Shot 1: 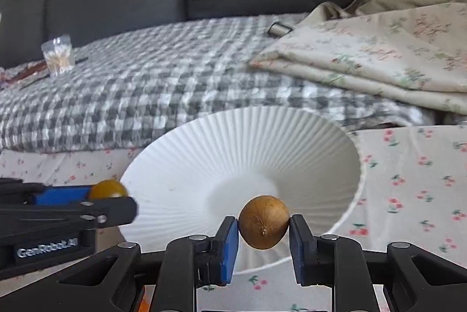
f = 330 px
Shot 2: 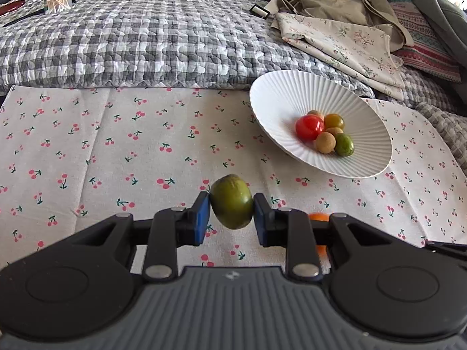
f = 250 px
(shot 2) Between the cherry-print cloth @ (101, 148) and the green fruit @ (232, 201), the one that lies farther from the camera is the cherry-print cloth.
